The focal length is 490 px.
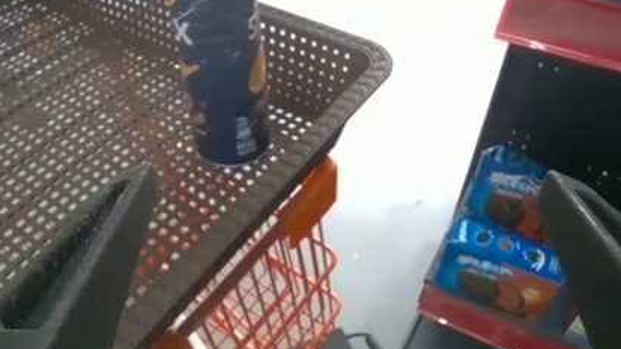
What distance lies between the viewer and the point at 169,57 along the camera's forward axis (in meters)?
0.50

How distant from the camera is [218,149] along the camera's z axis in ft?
1.31

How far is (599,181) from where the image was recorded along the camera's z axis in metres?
0.71

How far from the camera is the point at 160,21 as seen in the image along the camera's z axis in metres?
0.50

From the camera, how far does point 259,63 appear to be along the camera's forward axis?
36.6 centimetres
